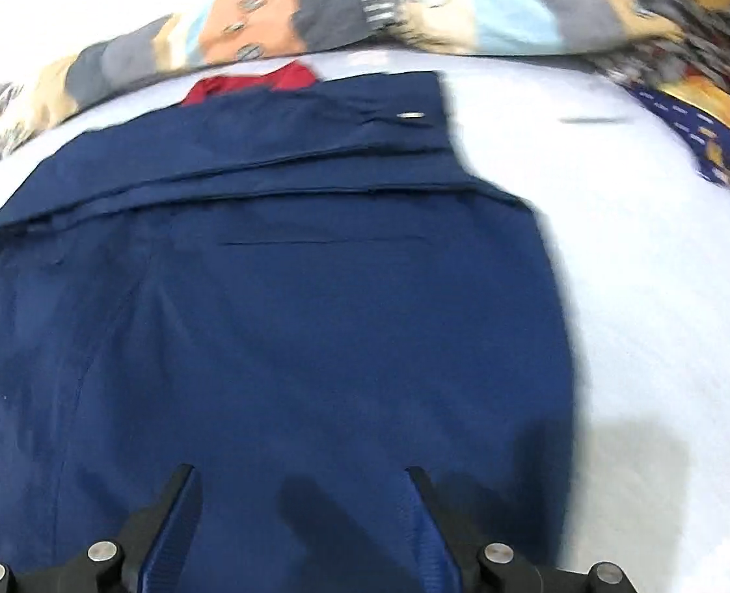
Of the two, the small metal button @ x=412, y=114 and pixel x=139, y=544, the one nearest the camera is pixel x=139, y=544.
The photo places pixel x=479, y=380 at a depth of 7in.
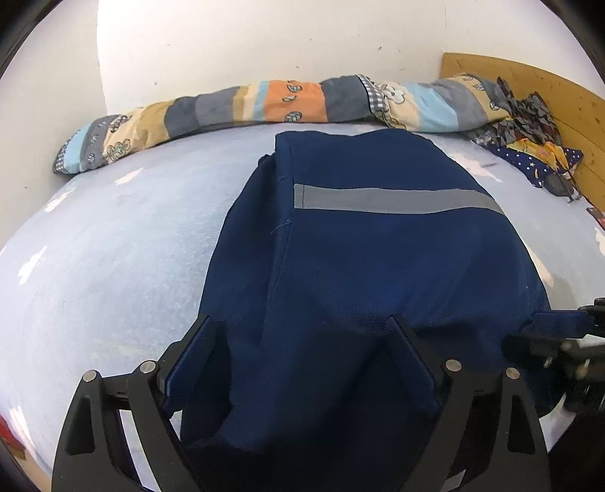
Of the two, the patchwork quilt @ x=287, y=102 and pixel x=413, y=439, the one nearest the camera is pixel x=413, y=439.
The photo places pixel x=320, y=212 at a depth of 6in.
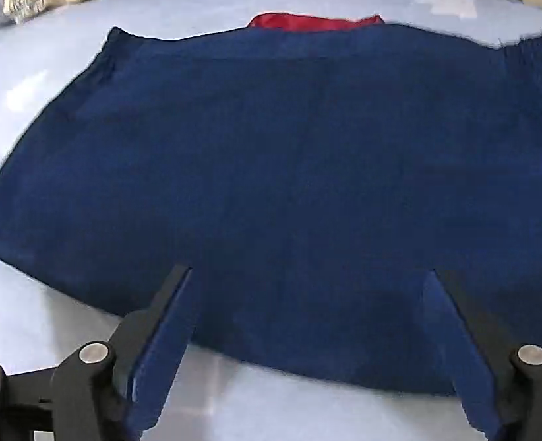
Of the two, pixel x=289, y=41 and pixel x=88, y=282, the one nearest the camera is pixel x=88, y=282.
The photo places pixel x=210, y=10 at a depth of 20in.
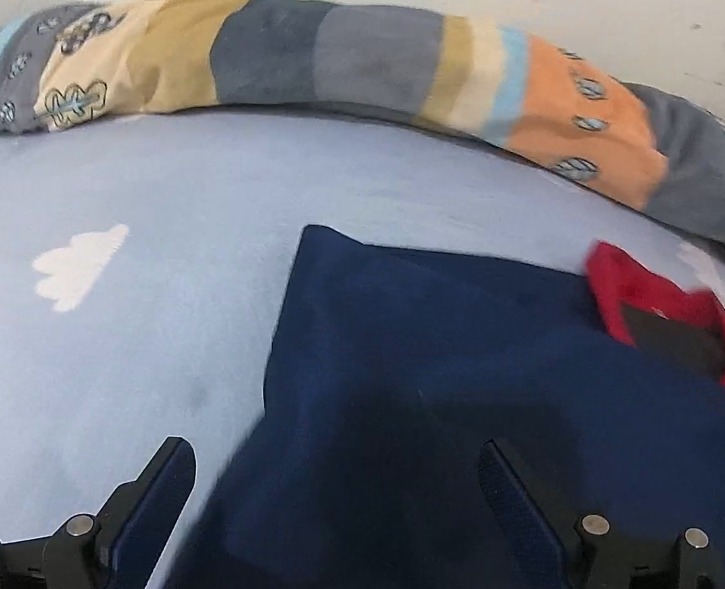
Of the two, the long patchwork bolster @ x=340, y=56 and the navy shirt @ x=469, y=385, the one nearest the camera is the navy shirt.
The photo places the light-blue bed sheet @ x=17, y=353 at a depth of 7in.
